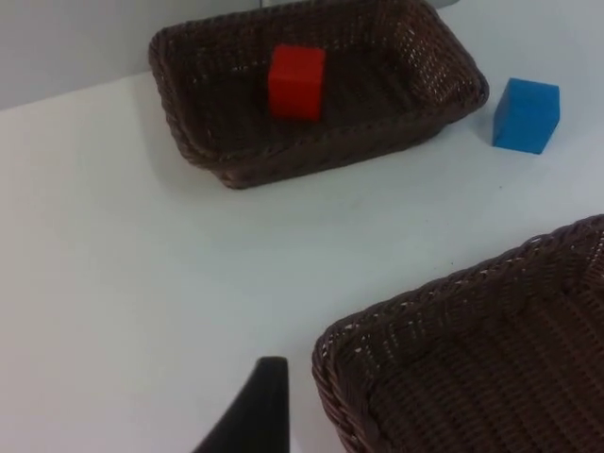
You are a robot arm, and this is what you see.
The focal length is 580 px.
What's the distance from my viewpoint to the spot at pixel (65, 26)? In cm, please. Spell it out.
Fifty-six centimetres
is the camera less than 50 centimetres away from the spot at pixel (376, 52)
No
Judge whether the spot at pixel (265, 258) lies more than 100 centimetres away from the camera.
No
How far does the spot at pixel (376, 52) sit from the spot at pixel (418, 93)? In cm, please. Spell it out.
Eight centimetres
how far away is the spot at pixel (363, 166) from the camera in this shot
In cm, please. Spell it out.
Fifty-seven centimetres
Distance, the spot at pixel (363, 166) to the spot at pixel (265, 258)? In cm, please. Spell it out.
Fourteen centimetres
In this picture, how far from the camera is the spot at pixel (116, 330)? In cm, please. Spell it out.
Forty-seven centimetres
